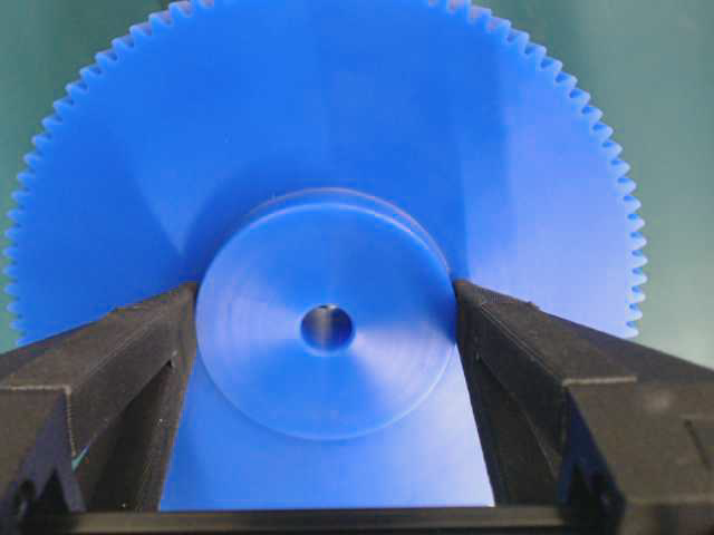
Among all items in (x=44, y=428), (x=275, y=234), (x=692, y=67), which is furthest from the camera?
(x=692, y=67)

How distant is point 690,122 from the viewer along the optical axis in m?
0.29

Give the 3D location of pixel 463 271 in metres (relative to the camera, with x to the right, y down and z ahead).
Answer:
(0.028, 0.002, 0.165)

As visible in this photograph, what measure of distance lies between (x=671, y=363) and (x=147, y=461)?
0.09 m

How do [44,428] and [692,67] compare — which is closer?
[44,428]

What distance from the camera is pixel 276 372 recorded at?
6.27 inches

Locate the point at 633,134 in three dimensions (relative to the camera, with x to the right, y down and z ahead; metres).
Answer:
(0.119, -0.053, 0.292)

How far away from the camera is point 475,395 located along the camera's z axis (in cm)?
14.4

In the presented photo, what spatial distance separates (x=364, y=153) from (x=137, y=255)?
5.6 cm

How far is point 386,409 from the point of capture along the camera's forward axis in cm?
16.2

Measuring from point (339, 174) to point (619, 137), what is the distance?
0.18 metres

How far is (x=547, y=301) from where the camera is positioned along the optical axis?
0.556 feet

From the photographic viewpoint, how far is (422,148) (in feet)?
0.51

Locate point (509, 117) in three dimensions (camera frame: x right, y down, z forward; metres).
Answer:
(0.036, -0.032, 0.155)

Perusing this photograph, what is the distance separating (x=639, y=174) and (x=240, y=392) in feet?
0.69

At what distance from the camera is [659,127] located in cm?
29.0

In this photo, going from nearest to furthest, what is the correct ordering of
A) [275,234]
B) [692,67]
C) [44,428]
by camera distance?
1. [44,428]
2. [275,234]
3. [692,67]

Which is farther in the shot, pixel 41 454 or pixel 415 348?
pixel 415 348

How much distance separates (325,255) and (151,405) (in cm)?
4.6

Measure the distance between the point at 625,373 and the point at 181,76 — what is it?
10.7 cm

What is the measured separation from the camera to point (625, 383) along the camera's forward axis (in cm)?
9.7

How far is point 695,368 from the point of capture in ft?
0.34

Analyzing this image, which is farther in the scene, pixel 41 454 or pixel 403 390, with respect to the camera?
pixel 403 390
